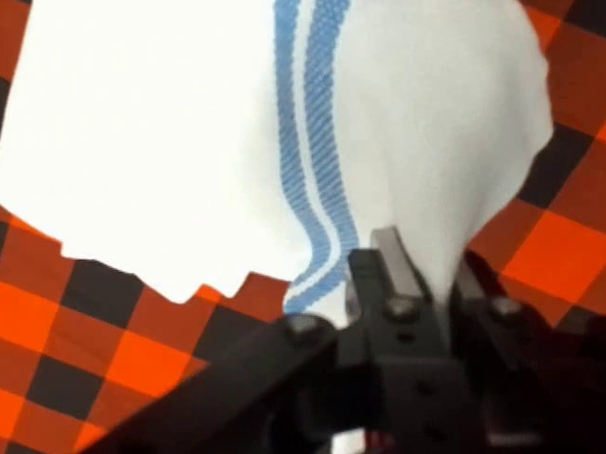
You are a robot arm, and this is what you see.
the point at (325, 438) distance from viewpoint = 5 in
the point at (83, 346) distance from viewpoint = 16 in
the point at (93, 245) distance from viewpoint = 14 in
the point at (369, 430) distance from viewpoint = 5 in
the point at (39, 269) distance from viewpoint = 15 in
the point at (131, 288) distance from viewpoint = 15 in
